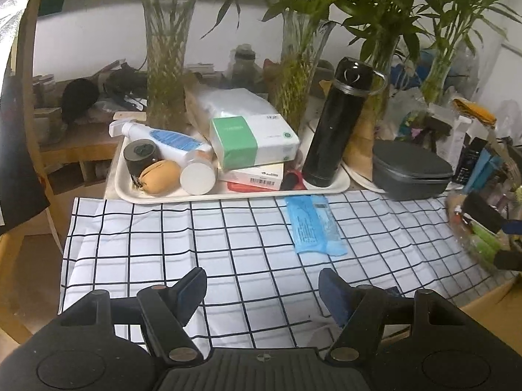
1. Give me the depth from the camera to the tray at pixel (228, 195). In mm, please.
424 mm.
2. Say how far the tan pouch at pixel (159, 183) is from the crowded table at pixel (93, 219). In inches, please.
4.6 in.
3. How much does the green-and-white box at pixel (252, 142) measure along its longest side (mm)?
142 mm.
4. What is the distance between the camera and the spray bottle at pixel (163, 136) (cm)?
46.0 cm.
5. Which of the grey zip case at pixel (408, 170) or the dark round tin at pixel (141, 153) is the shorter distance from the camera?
The dark round tin.
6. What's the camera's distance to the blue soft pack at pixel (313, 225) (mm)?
415 mm.
